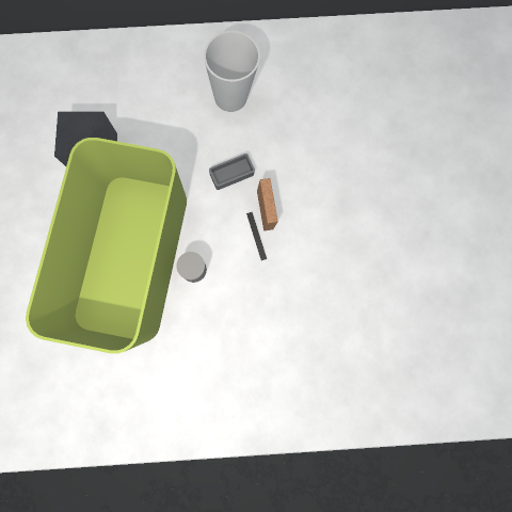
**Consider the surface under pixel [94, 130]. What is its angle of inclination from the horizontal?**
0 deg.

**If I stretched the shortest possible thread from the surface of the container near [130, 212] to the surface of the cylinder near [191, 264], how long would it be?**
13 mm.

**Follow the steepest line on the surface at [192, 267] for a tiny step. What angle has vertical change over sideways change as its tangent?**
0 deg.

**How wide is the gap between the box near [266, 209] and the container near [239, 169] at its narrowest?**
27 mm.

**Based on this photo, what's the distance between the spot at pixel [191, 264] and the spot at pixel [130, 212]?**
148 mm.

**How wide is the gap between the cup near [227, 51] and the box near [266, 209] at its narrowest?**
140 mm.

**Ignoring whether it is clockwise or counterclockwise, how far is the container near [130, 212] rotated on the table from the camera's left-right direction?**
80 deg.

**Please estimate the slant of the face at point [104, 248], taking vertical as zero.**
90 deg.

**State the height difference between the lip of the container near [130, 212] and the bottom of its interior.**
130 mm.

